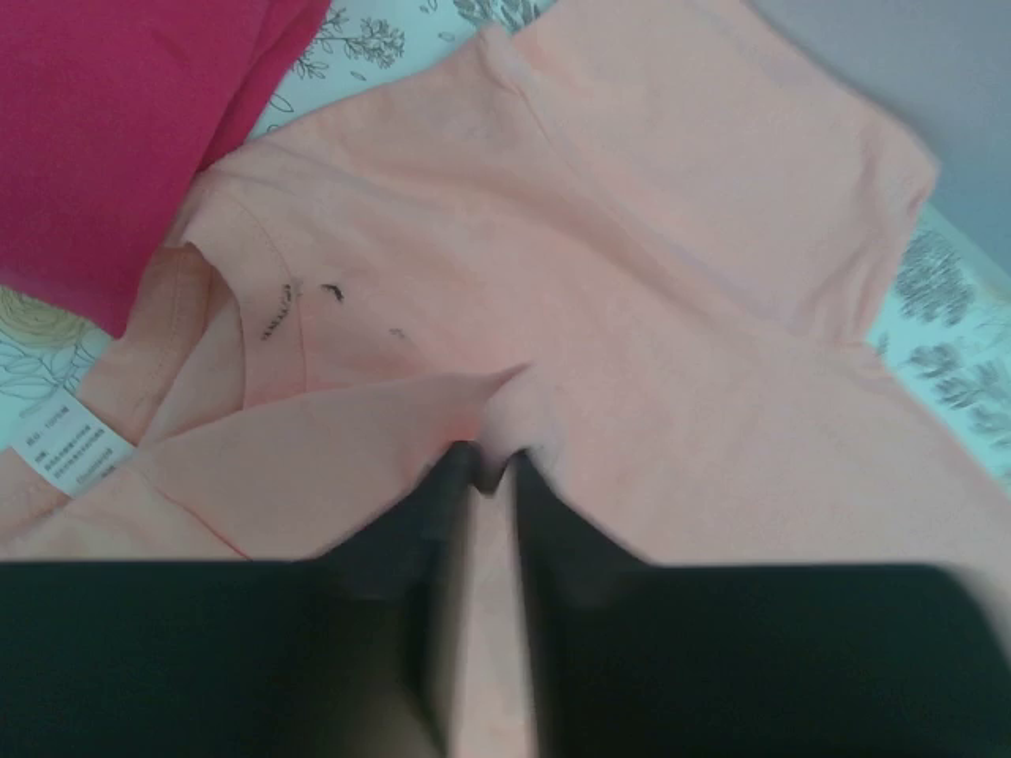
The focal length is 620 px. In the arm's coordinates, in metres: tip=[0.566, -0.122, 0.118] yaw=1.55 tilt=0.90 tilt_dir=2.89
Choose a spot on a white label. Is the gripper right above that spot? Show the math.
White label: at (60, 441)
Where the gripper would land: (487, 459)
Gap right in the image ~ -0.125 m
Gap up in the image ~ -0.003 m
Image right, in the arm's axes = (cos(yaw), sin(yaw)) = (cos(1.55), sin(1.55)) = (0.021, 1.000)
Image up, in the arm's axes = (-sin(yaw), cos(yaw)) = (-1.000, 0.021)
Move = gap right * image right + gap up * image up = -0.125 * (0.021, 1.000) + (-0.003) * (-1.000, 0.021) = (0.000, -0.125) m
Target = tip + move = (0.566, -0.122) + (0.000, -0.125) = (0.566, -0.247) m
Length of the move = sqrt(0.000**2 + (-0.125)**2) = 0.125 m
Lined up (within 0.02 m)? 0.125 >= 0.02, so no
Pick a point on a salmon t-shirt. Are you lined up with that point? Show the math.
Salmon t-shirt: at (602, 243)
Where the gripper would land: (487, 459)
Gap right in the image ~ 0.075 m
Gap up in the image ~ 0.077 m
Image right, in the arm's axes = (cos(yaw), sin(yaw)) = (cos(1.55), sin(1.55)) = (0.021, 1.000)
Image up, in the arm's axes = (-sin(yaw), cos(yaw)) = (-1.000, 0.021)
Move = gap right * image right + gap up * image up = 0.075 * (0.021, 1.000) + 0.077 * (-1.000, 0.021) = (-0.075, 0.077) m
Target = tip + move = (0.566, -0.122) + (-0.075, 0.077) = (0.491, -0.045) m
Length of the move = sqrt((-0.075)**2 + 0.077**2) = 0.107 m
Lined up (within 0.02 m)? 0.107 >= 0.02, so no
